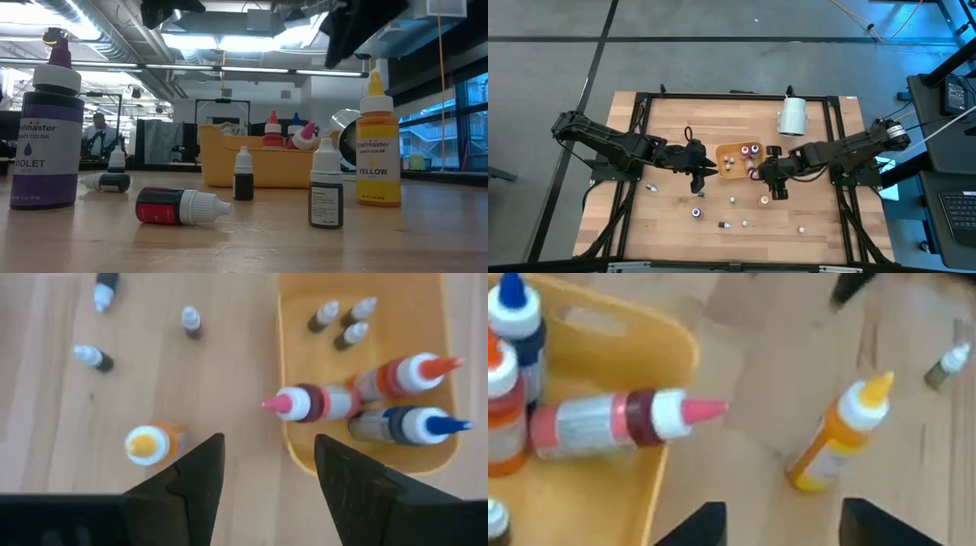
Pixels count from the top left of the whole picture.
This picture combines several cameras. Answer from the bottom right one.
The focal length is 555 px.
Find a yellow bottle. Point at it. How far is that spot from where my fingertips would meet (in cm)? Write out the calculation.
Where the fingertips would meet: pixel (784, 528), depth ≈ 11.0 cm
Yellow bottle: pixel (840, 436), depth ≈ 34.5 cm
Ahead = object depth - fingertip depth = 34.5 - 11.0 = 23.5 cm
Right of the fingertips ≈ 5.7 cm
Down from the fingertips ≈ -1.7 cm
Distance = √(ahead² + right² + down²) = √(23.5² + 5.7² + (-1.7)²) = 24.2 cm
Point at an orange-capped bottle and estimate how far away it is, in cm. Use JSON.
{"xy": [488, 405], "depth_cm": 27.5}
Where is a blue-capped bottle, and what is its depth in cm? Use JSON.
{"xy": [512, 318], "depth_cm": 28.7}
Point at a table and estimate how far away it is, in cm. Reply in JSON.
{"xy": [746, 307], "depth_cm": 48.6}
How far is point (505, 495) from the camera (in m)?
0.33
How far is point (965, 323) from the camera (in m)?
0.57
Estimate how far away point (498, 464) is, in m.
0.32
